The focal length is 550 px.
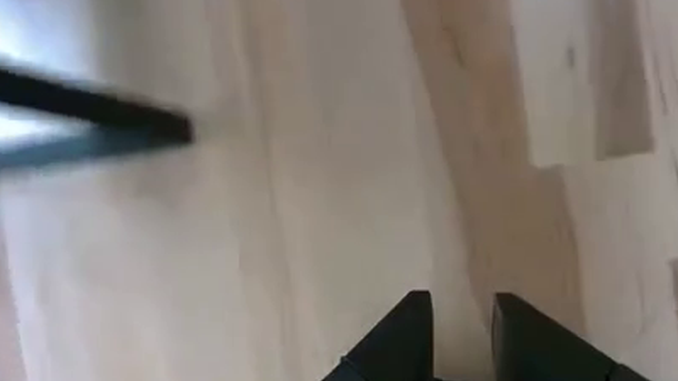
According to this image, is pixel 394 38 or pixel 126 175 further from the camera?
pixel 126 175

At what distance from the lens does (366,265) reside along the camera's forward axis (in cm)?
23.0

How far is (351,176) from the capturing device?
0.233 m

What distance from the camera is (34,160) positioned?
0.300 meters

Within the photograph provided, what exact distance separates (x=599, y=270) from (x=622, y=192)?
3.1 centimetres

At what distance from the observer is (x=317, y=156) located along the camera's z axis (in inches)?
9.43

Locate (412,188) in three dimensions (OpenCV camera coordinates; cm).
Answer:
(3.1, -0.1, 22.3)

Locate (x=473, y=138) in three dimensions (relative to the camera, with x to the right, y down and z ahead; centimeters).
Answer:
(5.4, -2.1, 21.3)

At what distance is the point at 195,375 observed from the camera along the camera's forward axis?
0.862 ft

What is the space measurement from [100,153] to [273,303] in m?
0.115

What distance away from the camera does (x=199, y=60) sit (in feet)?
0.862

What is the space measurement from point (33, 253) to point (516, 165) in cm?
24.5

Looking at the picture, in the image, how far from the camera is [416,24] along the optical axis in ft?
0.732

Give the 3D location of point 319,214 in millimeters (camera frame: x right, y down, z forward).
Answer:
(-7, 10, 239)

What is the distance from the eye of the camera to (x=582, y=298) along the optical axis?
0.643 ft

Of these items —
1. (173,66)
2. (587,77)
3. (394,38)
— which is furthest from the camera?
(173,66)

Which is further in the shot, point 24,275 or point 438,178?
point 24,275

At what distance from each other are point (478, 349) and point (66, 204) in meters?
0.213

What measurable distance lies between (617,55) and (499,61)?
0.044 m

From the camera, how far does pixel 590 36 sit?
196 mm

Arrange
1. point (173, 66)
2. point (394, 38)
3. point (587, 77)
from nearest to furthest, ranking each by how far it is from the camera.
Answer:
1. point (587, 77)
2. point (394, 38)
3. point (173, 66)

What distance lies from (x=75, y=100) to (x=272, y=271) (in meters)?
0.100

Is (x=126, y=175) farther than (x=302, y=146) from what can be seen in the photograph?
Yes
